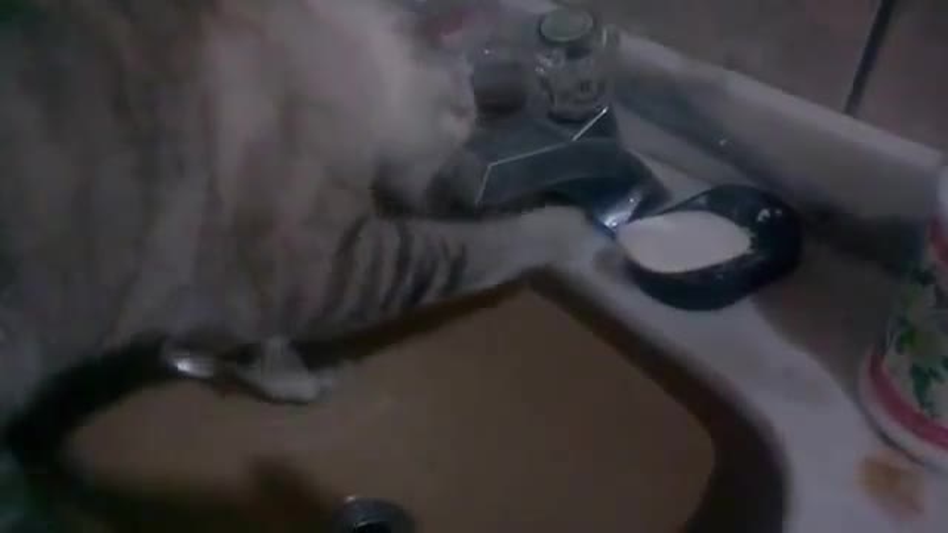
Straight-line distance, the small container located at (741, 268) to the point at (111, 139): 396 mm.
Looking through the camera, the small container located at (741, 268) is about 1144 mm away.
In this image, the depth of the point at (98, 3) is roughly 1071 mm.
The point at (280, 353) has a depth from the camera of 1229 mm.
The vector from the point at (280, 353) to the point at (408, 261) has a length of 122 mm.
